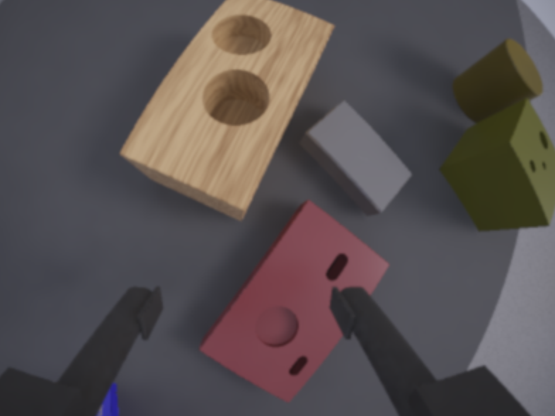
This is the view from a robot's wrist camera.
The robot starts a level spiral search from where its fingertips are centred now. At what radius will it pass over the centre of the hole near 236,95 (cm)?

9 cm

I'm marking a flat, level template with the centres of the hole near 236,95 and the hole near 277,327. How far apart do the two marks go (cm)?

12 cm

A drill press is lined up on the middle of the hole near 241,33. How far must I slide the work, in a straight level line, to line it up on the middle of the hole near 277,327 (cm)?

16 cm

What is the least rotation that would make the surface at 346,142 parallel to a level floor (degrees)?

0°

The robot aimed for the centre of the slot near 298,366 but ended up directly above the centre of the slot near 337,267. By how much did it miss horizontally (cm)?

6 cm

